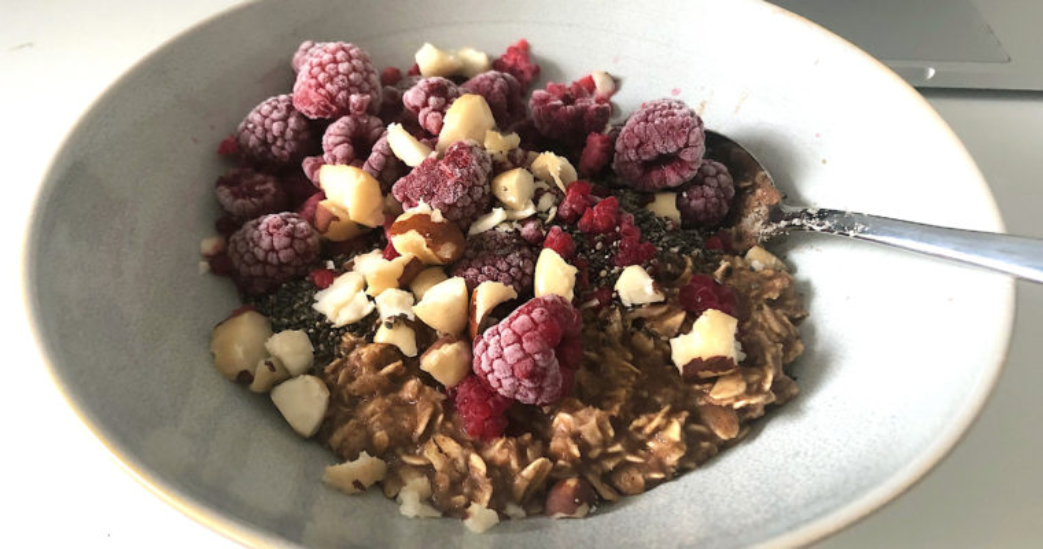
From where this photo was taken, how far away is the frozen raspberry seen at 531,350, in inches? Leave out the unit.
7.2
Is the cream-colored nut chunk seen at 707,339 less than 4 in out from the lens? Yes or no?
no
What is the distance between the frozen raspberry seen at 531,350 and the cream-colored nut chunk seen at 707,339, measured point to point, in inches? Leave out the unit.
1.4
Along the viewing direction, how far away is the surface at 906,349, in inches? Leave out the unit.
7.4
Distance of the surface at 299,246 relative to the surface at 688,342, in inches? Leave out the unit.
3.3
